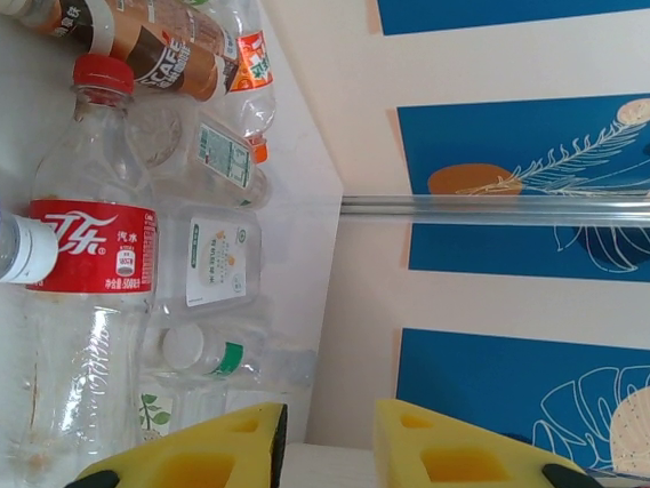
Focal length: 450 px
[INFO] depth at the spot at 150,151 (inches): 10.7
[INFO] the spot at 6,304 → the spot at 191,172 length (inches): 5.0
[INFO] estimated 3D distance, the spot at 423,437 to the spot at 470,188 (inches): 30.7
[INFO] depth of the spot at 470,188 (inches): 31.5
[INFO] the spot at 191,172 minus the spot at 481,448 depth (inches): 8.8
